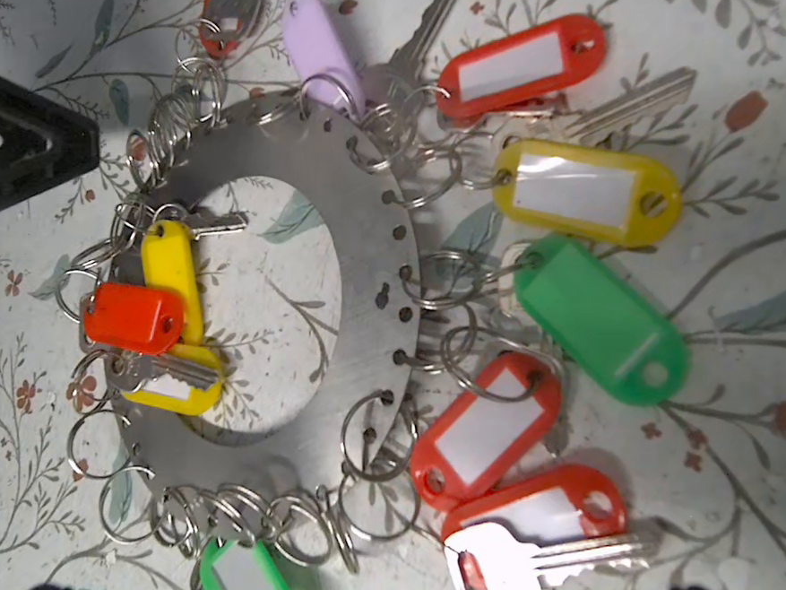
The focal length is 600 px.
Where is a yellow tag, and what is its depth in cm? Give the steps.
Position in the image: (607, 196)
Edges: (497, 170), (679, 212)
Span in the image = √((679 − 497)² + (212 − 170)²) = 187 px
Real span ≈ 4.8 cm
Depth = focal length × real span / span in the image = 600 × 4.8 / 187 = 15.4 cm
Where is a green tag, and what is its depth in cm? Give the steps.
Position in the image: (589, 308)
Edges: (568, 354), (633, 289)
Span in the image = √((633 − 568)² + (354 − 289)²) = 92 px
Real span ≈ 2.2 cm
Depth = focal length × real span / span in the image = 600 × 2.2 / 92 = 14.3 cm
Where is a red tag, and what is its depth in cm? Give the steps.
Position in the image: (481, 436)
Edges: (421, 496), (548, 369)
Span in the image = √((548 − 421)² + (496 − 369)²) = 180 px
Real span ≈ 4.8 cm
Depth = focal length × real span / span in the image = 600 × 4.8 / 180 = 16.0 cm
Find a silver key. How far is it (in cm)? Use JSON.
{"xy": [522, 570], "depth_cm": 15.6}
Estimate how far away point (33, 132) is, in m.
0.198
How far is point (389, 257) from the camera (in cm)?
18.8
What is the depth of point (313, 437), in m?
0.192
